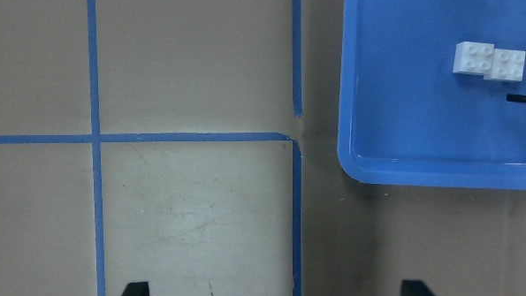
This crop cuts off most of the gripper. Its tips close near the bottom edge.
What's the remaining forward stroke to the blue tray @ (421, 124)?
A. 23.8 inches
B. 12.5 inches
B
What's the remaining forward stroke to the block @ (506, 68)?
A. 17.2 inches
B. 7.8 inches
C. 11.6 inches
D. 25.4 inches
C
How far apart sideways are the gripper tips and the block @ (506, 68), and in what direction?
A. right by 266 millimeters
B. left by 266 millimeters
A
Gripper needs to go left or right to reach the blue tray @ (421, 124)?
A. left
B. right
B
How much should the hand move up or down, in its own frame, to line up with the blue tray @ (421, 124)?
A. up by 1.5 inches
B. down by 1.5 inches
A
